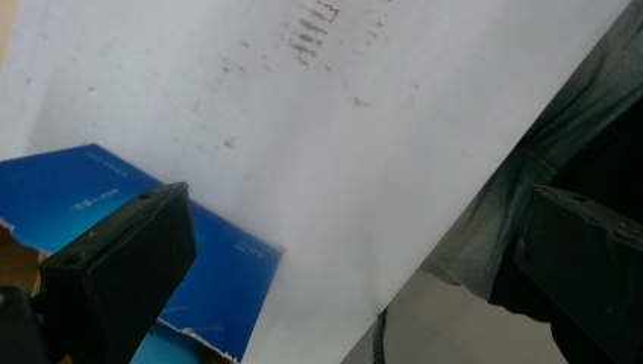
3D dist the spot at pixel (452,320) to the spot at pixel (496,246): 80cm
lens-to-spot at pixel (614,111) distance: 40cm
nearer the camera, the spot at pixel (452,320) or the spot at pixel (317,75): the spot at pixel (317,75)
the spot at pixel (496,246)/the spot at pixel (308,135) farther from lens: the spot at pixel (496,246)
distance the spot at pixel (279,167) to the spot at pixel (308,135): 5cm
the spot at pixel (279,167) distance to camera: 36cm
estimated depth of the spot at pixel (490,199): 49cm
est. distance the spot at pixel (614,111) to the spot at pixel (317,75): 37cm
